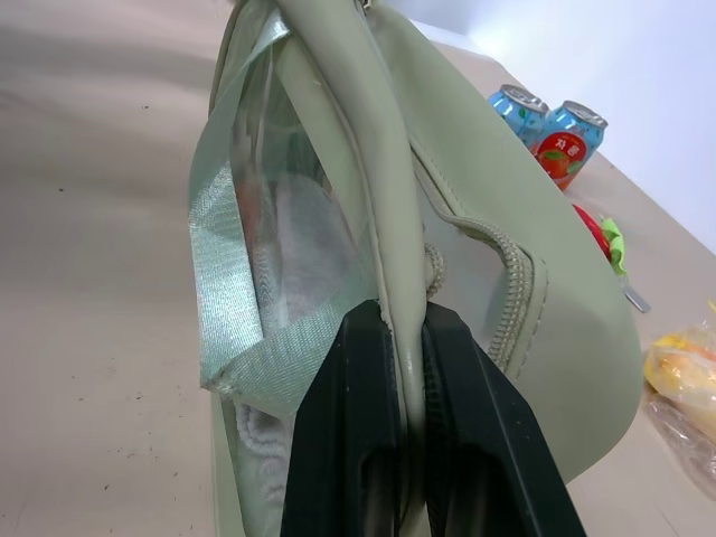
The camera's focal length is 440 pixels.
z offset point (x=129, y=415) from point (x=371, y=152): 8.3 centimeters
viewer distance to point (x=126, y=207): 27.2 centimeters
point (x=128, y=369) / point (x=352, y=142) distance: 15.6 centimeters
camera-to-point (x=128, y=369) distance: 19.9 centimeters
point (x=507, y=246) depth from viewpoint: 9.4 centimeters
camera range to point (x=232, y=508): 16.5 centimeters
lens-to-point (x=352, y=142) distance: 11.1 centimeters
